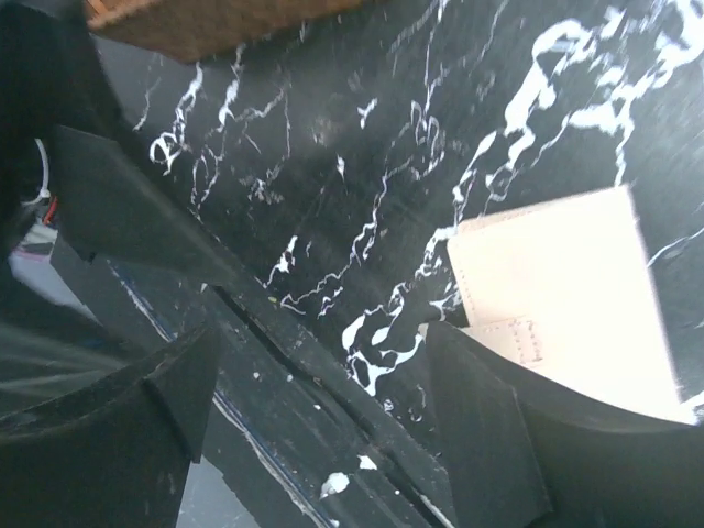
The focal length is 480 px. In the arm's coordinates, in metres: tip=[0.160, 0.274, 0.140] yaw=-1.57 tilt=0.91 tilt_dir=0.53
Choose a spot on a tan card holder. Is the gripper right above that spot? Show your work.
Tan card holder: pixel (556, 286)
Spot straight below the gripper: (439, 276)
Error right in the picture ≈ 0.059 m
Error up in the picture ≈ 0.001 m
Picture right, in the arm's axes = (cos(yaw), sin(yaw)) = (cos(-1.57), sin(-1.57)) = (0.001, -1.000)
Picture up, in the arm's axes = (-sin(yaw), cos(yaw)) = (1.000, 0.001)
Move = error right * picture right + error up * picture up = 0.059 * (0.001, -1.000) + 0.001 * (1.000, 0.001) = (0.001, -0.059) m
Goal = tip + move = (0.160, 0.274) + (0.001, -0.059) = (0.161, 0.215) m
Length of the move = sqrt(0.001^2 + (-0.059)^2) = 0.059 m
Lined up (within 0.02 m)? 0.059 >= 0.02, so no
